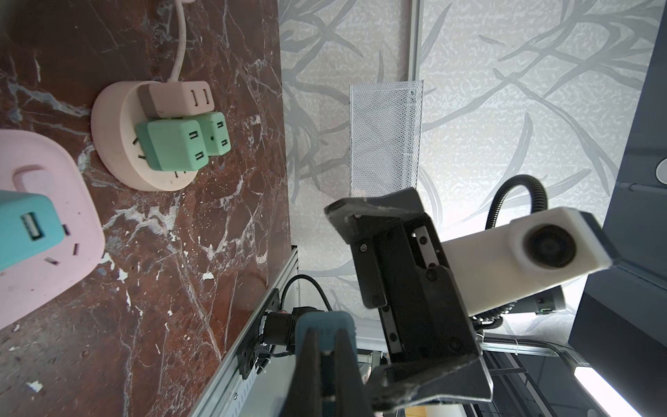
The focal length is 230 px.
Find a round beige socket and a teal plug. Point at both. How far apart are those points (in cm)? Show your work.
Round beige socket: at (115, 151), depth ~ 19.9 cm
Teal plug: at (325, 320), depth ~ 9.2 cm
Difference in the image plane ~ 20.1 cm
Depth difference = 19.9 - 9.2 = 10.7 cm
Distance = sqrt(difference in the image plane**2 + depth difference**2) = sqrt(20.1**2 + 10.7**2) = 22.8 cm
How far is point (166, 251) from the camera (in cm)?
27.7
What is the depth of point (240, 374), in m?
0.455
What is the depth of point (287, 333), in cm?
51.1
